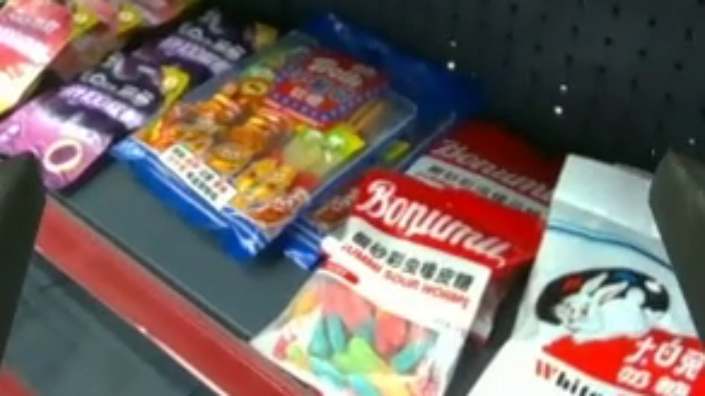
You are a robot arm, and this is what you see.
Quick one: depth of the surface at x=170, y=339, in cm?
53.4cm
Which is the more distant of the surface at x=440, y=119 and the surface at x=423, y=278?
the surface at x=440, y=119
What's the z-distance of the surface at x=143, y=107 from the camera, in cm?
65.7cm
